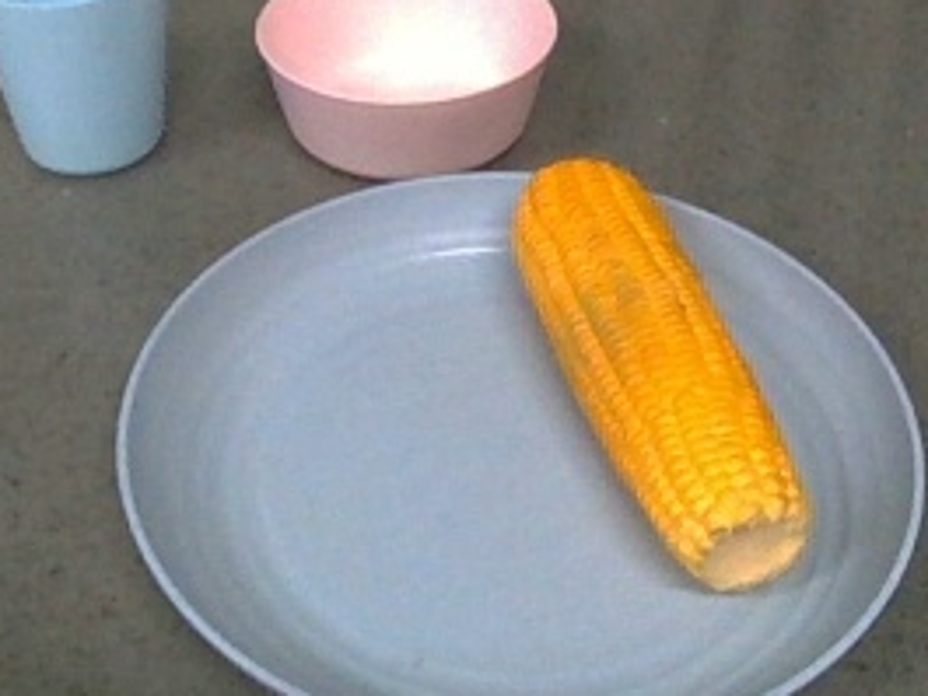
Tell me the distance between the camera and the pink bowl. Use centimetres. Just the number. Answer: 60.7
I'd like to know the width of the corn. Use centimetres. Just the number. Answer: 4.5
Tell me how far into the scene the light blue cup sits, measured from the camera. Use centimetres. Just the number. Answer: 53.6
